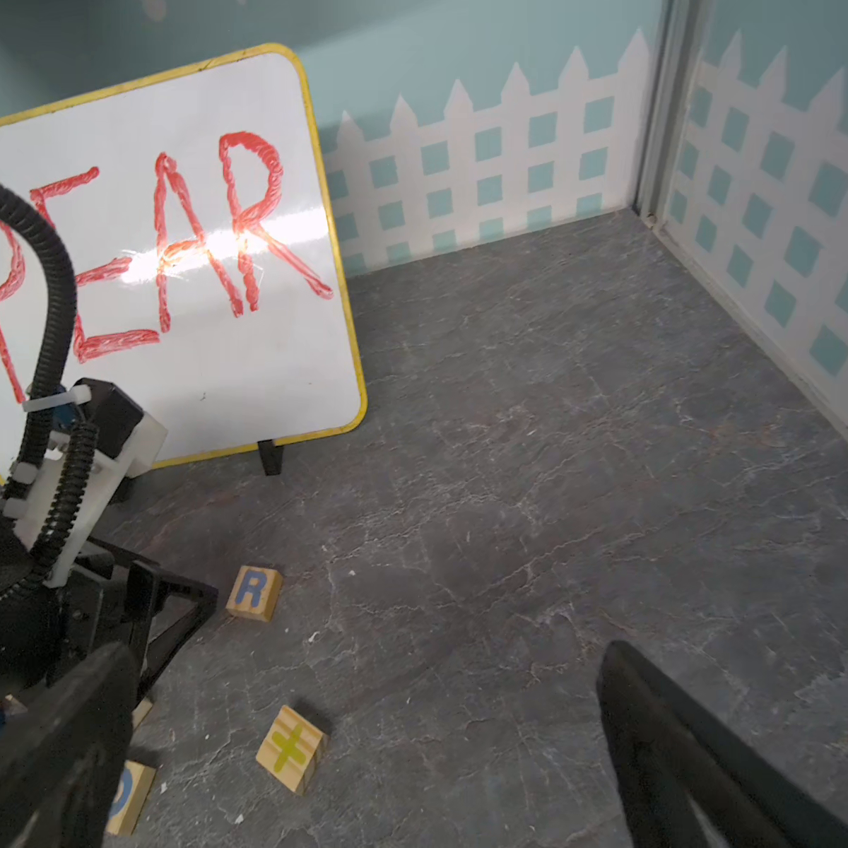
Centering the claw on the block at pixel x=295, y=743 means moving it 0.042 m left and 0.191 m down.
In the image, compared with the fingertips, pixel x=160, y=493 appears higher.
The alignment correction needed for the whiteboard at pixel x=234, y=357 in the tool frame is 0.116 m left and 0.054 m down.
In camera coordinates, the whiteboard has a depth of 0.403 m.
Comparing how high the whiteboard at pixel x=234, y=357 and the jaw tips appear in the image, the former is higher.
